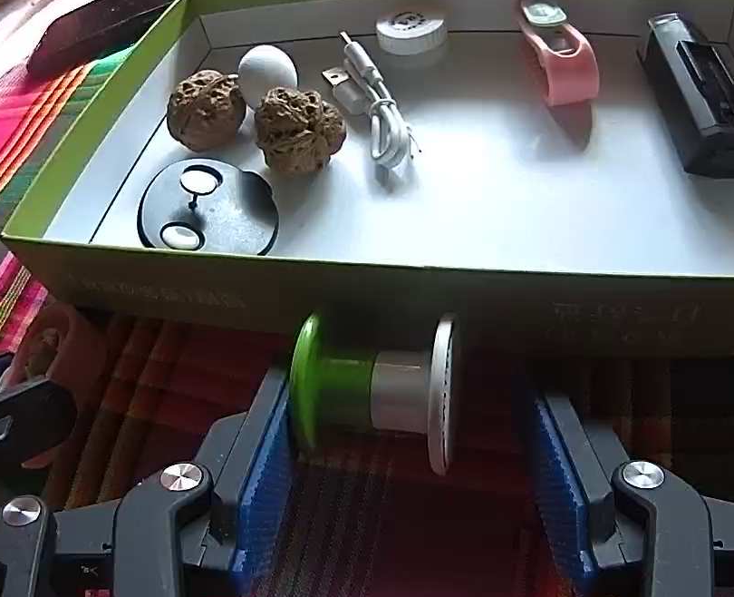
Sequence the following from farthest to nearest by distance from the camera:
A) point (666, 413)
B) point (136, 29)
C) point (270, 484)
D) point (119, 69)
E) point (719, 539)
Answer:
point (136, 29), point (119, 69), point (666, 413), point (270, 484), point (719, 539)

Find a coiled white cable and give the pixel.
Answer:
[379,115]

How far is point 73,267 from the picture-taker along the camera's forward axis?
5.61 inches

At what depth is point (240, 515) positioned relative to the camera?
78 millimetres

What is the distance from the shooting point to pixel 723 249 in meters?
0.134

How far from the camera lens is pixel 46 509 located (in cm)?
7.3

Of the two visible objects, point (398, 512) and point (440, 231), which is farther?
point (440, 231)

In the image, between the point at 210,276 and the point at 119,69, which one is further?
the point at 119,69

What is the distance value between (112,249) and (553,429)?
10.7 cm

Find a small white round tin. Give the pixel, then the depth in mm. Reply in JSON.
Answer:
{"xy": [410, 31], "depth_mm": 185}

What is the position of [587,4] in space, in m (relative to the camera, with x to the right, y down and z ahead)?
(0.085, -0.113, 0.183)

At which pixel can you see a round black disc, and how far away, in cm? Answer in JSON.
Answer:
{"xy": [208, 208], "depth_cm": 15.5}

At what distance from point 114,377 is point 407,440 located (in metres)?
0.087

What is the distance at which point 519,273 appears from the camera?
0.336 ft

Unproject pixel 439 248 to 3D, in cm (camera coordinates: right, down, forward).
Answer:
(2.0, -1.4, 15.4)

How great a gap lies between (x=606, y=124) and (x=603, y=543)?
0.467 ft

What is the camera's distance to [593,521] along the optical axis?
0.073 metres

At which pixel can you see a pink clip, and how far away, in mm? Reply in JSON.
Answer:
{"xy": [560, 56], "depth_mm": 160}

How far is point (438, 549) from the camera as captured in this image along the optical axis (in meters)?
0.113

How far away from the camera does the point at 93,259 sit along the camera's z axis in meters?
0.135

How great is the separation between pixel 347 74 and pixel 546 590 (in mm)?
179
